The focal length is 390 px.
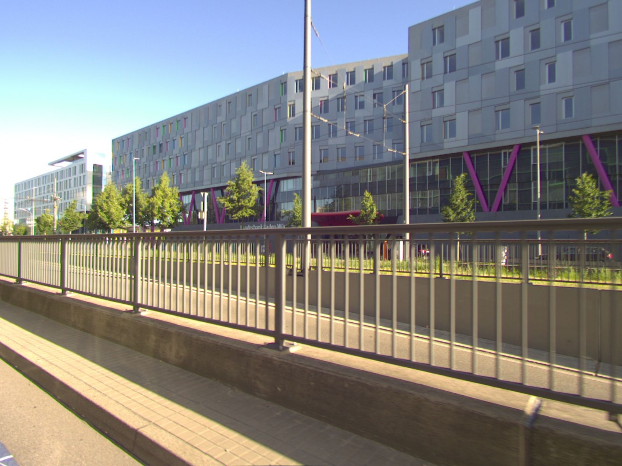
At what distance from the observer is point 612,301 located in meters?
8.23

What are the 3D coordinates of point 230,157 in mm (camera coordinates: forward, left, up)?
(69248, 14682, 13299)

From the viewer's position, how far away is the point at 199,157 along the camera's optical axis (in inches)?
2952

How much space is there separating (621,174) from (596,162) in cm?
241

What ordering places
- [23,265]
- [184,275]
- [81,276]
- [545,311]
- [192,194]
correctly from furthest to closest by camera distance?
[192,194], [184,275], [545,311], [23,265], [81,276]

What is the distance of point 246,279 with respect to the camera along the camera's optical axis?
14.6 m

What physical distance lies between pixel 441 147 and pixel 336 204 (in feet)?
68.2

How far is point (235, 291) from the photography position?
1485 centimetres

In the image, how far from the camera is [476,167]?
45112 mm

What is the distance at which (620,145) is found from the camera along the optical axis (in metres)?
38.0

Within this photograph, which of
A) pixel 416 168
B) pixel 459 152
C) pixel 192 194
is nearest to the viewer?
pixel 459 152

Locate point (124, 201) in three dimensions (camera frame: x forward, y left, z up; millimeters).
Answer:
(67867, 33713, 5560)

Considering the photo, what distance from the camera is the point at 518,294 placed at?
917 centimetres

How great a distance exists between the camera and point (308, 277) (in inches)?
513

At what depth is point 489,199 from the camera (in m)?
44.5

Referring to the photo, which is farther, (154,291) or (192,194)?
(192,194)

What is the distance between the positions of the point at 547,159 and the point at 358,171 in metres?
21.7

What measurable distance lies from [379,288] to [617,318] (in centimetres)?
513

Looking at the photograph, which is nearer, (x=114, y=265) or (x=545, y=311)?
(x=114, y=265)

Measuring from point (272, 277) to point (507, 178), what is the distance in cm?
3706

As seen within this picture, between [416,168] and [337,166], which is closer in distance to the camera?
[416,168]

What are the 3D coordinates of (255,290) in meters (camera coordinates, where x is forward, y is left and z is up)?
(14.30, 2.06, -2.08)

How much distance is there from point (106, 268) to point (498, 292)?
330 inches
